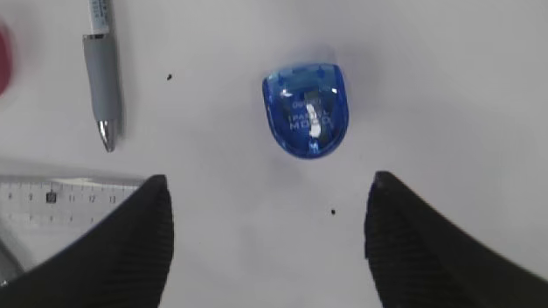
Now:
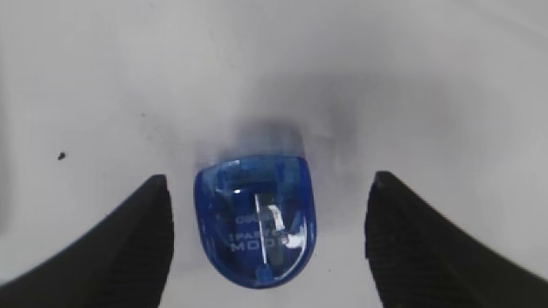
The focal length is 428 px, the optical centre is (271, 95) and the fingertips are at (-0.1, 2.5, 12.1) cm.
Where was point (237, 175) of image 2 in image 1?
[290, 81]
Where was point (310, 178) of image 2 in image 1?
[343, 82]
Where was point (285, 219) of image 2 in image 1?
[326, 109]
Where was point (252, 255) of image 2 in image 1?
[304, 132]
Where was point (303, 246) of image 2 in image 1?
[339, 129]
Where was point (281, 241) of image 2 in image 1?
[324, 122]
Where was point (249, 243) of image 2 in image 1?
[302, 122]
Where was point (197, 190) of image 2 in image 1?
[263, 90]
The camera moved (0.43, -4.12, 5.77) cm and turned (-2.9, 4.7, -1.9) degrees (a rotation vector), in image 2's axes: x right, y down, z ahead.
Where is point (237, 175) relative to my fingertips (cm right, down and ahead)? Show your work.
Same point in image 1: (290, 81)
Lens distortion: small
Without the rotation = (290, 81) rotated by (2.9, -4.7, 1.9) degrees = (256, 59)
Parallax in y = 59 − 175 = -116 px
Pixels from centre = 59 − 95 = -36 px
Depth = (focal length × move down − pixels from centre × move ahead) ÷ parallax = (428 × (-4.12) − (-36) × 5.77) ÷ (-116) = (-1763.36 − (-207.72)) ÷ (-116) = -1555.64 ÷ (-116) = 13.4 cm
Right of the camera = (x − centre x) × depth ÷ focal length = (237 − 271) × 13.4 ÷ 428 = -1.1 cm
Down from the camera = (y − centre y) × depth ÷ focal length = (175 − 95) × 13.4 ÷ 428 = 2.5 cm
Offset = (right, down, depth) − fingertips = (-1.1, 2.5, 13.4) − (-0.1, 2.5, 12.1) = (-1.0, 0.0, 1.3) cm
Would closing now pinch that exact spot? maybe
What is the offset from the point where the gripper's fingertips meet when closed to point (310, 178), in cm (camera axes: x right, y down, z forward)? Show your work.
Same point in image 1: (343, 82)
Lens distortion: small
Without the rotation = (343, 82) rotated by (2.9, -4.7, 1.9) degrees = (308, 62)
Parallax in y = 62 − 178 = -116 px
Pixels from centre = 62 − 95 = -33 px
Depth = (focal length × move down − pixels from centre × move ahead) ÷ parallax = (428 × (-4.12) − (-33) × 5.77) ÷ (-116) = (-1763.36 − (-190.41)) ÷ (-116) = -1572.95 ÷ (-116) = 13.6 cm
Right of the camera = (x − centre x) × depth ÷ focal length = (310 − 271) × 13.6 ÷ 428 = 1.2 cm
Down from the camera = (y − centre y) × depth ÷ focal length = (178 − 95) × 13.6 ÷ 428 = 2.6 cm
Offset = (right, down, depth) − fingertips = (1.2, 2.6, 13.6) − (-0.1, 2.5, 12.1) = (1.3, 0.1, 1.5) cm
Would closing now pinch that exact spot? maybe
